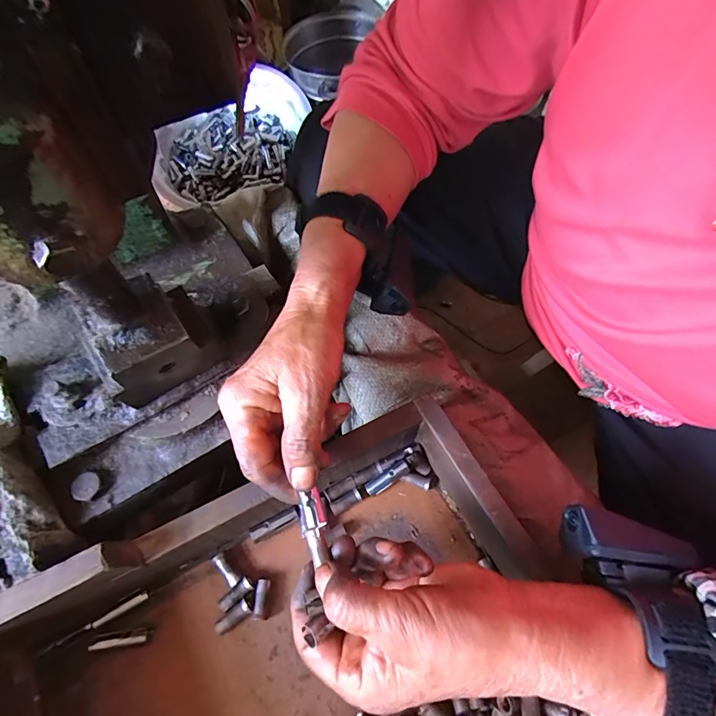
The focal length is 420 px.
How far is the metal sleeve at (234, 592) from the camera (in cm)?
29.3
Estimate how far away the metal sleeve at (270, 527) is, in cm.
31.4
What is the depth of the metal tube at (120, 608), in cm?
28.4
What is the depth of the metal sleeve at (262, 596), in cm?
29.1
